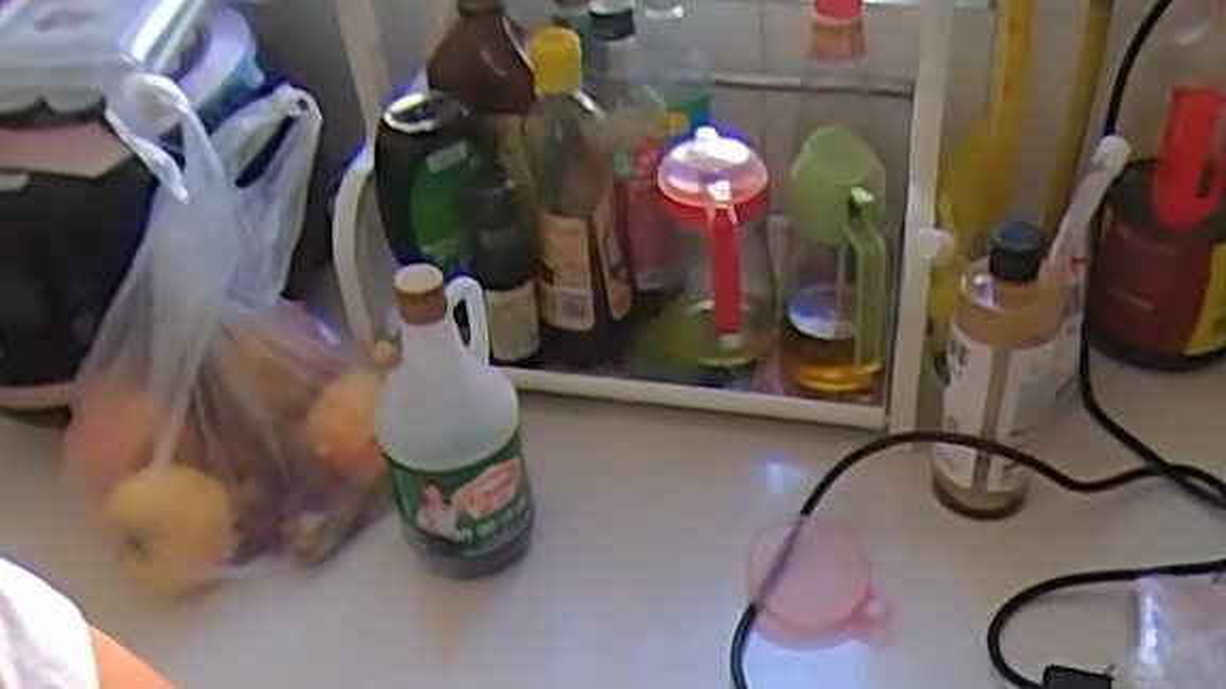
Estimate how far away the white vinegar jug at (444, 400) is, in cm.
76.5
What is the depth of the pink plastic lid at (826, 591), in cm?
76.4
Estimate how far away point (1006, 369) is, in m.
0.72
